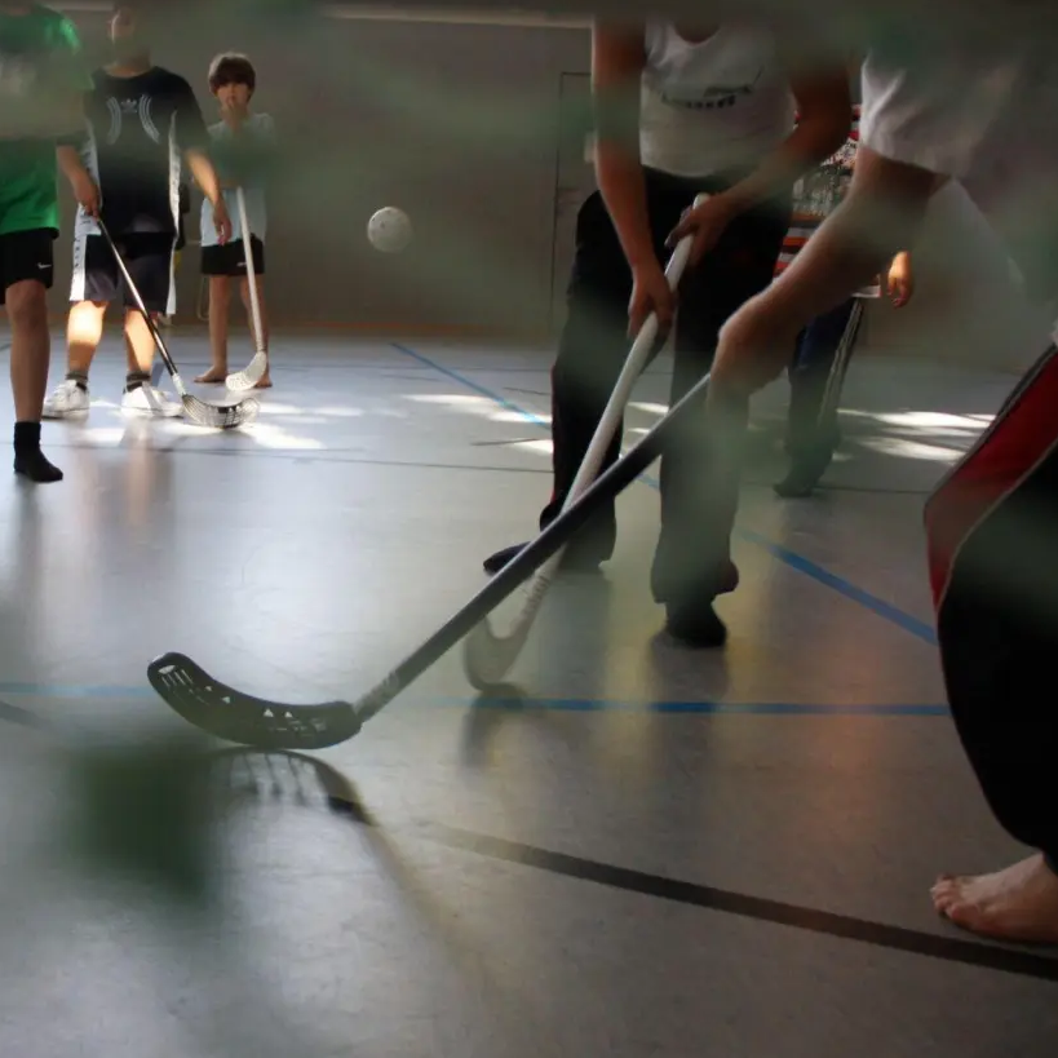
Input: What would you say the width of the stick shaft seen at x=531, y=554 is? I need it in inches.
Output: I'd say 1.2in.
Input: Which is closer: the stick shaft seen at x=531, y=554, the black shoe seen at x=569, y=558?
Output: Pretty sure it's the stick shaft.
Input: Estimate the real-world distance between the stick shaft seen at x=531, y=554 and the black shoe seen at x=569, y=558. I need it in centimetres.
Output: 131.9cm
